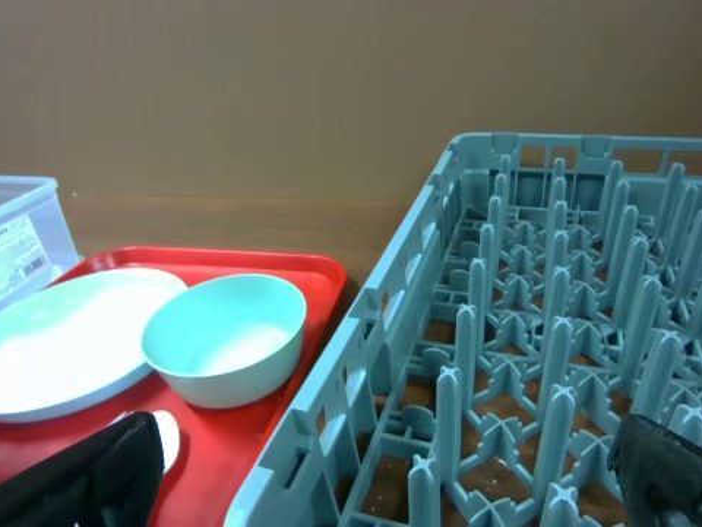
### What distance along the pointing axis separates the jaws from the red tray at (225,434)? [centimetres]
Measured along the approach axis, the fingertips are short of the red tray at (225,434) by 16.8 centimetres.

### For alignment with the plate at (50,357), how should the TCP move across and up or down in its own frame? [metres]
The alignment correction needed for the plate at (50,357) in the gripper frame is 0.285 metres to the left and 0.165 metres down.

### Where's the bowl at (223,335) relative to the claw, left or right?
To center on the bowl at (223,335), the arm must translate left.

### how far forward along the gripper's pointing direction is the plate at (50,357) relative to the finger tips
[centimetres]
The gripper's remaining advance to be level with the plate at (50,357) is 25.0 centimetres.

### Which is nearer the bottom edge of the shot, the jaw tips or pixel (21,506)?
Pixel (21,506) is closer to the bottom edge than the jaw tips.

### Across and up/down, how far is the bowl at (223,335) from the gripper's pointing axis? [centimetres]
In the gripper frame, pointing the fingers straight at the bowl at (223,335) calls for a shift of 14.0 centimetres to the left and 15.0 centimetres down.

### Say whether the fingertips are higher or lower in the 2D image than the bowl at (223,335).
In the 2D image, the fingertips appear lower than the bowl at (223,335).

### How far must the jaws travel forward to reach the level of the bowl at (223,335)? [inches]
Counting only the direction the gripper points, the bowl at (223,335) is ahead of the jaw tips by 10.3 inches.

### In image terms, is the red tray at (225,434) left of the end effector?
Yes.

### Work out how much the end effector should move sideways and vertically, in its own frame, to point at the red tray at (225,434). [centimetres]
In the end effector's frame, pointing the fingers straight at the red tray at (225,434) calls for a shift of 11.0 centimetres to the left and 16.5 centimetres down.

